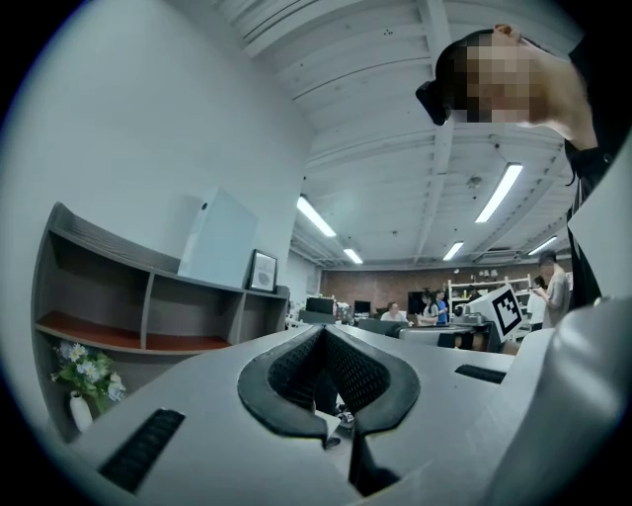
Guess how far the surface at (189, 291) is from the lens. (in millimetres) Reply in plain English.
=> From the viewpoint of this photo, the surface at (189, 291) is 434 millimetres away.
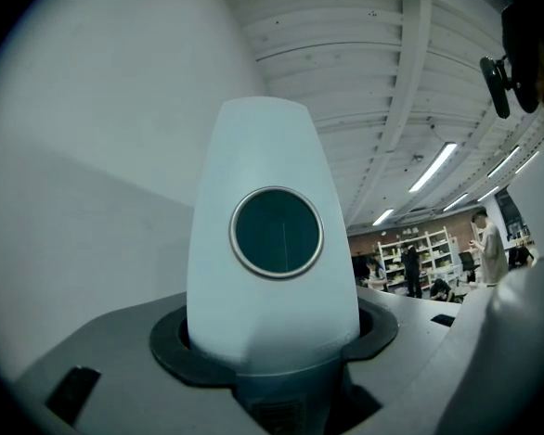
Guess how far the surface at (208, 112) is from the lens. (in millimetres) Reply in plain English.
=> From the viewpoint of this photo, the surface at (208, 112) is 205 millimetres away.
